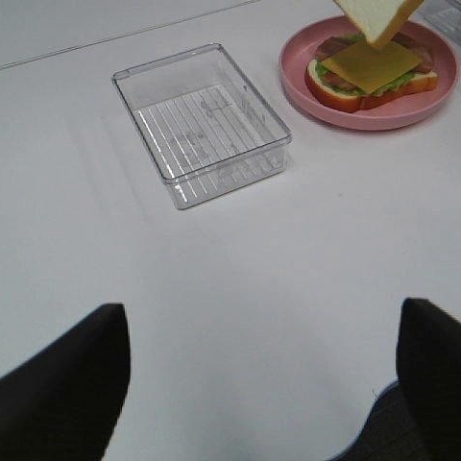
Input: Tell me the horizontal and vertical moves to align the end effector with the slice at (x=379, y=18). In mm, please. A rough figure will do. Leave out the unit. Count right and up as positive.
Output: [122, 81]
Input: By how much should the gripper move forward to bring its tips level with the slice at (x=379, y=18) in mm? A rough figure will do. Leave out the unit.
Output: 400
